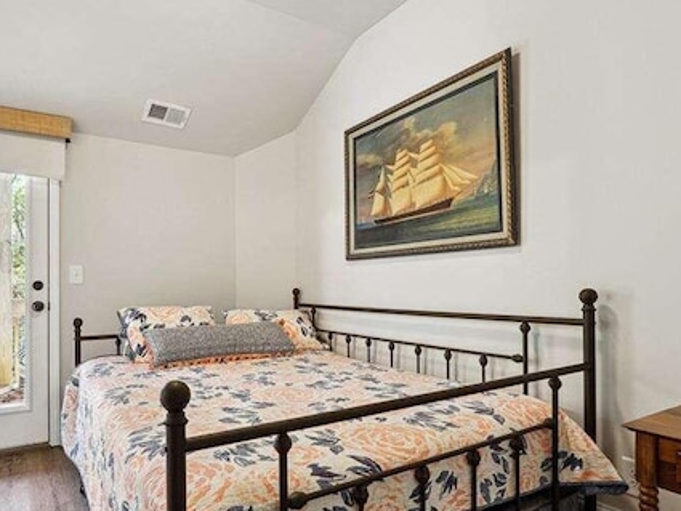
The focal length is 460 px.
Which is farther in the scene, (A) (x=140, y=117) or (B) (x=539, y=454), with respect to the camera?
(A) (x=140, y=117)

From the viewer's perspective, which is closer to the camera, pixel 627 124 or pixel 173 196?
pixel 627 124

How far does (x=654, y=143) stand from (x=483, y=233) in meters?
0.62

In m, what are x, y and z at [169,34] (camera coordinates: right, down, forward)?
(-0.88, -1.12, 2.31)

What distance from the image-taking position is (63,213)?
8.78 ft

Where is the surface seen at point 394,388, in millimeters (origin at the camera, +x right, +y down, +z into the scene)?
(197, 506, 1737)

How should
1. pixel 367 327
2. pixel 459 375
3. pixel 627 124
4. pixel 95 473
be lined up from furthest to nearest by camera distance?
pixel 367 327 > pixel 459 375 > pixel 627 124 > pixel 95 473

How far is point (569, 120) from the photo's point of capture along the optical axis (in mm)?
1785

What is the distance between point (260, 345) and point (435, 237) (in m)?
1.02

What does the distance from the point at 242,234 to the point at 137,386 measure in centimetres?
189

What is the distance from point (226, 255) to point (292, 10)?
1.69 meters

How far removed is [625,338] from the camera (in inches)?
63.6

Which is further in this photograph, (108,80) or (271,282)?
(271,282)

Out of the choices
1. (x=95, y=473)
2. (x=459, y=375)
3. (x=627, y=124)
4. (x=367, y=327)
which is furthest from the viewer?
(x=367, y=327)

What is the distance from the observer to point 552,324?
5.82ft

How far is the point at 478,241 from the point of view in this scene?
2012mm

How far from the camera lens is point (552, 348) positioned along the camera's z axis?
5.91 feet

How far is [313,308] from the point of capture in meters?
3.03

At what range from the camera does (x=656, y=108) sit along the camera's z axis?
5.19 feet

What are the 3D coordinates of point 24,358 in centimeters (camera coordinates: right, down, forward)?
(-190, 62, 249)

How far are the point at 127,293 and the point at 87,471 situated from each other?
5.05ft

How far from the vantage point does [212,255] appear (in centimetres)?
330

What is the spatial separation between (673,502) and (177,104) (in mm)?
2931
